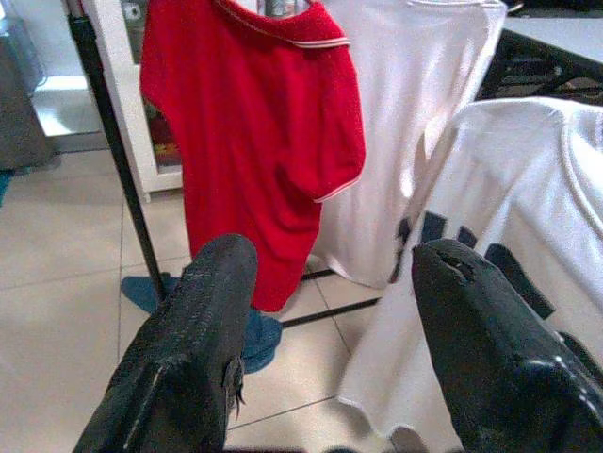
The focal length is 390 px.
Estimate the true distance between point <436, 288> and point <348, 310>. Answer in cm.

~100.8 cm

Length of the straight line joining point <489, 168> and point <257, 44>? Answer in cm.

~38.8 cm

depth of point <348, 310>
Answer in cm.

~106.3 cm

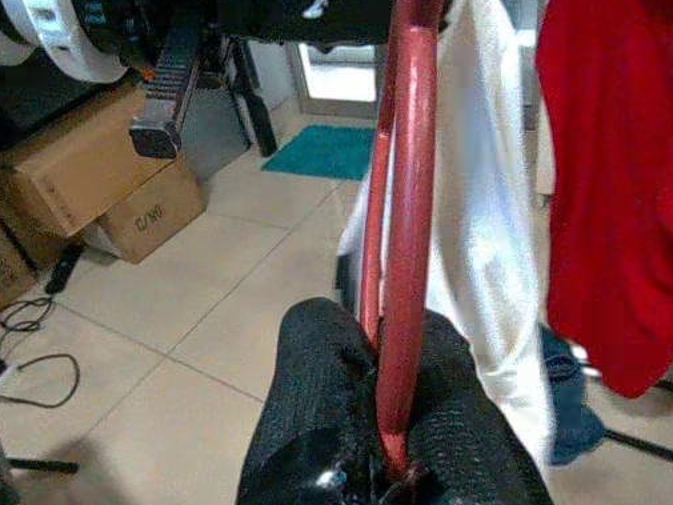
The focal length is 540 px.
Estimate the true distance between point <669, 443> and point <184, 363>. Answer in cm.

~101.7 cm

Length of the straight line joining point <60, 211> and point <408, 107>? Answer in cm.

~163.8 cm

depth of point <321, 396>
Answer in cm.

~6.4 cm

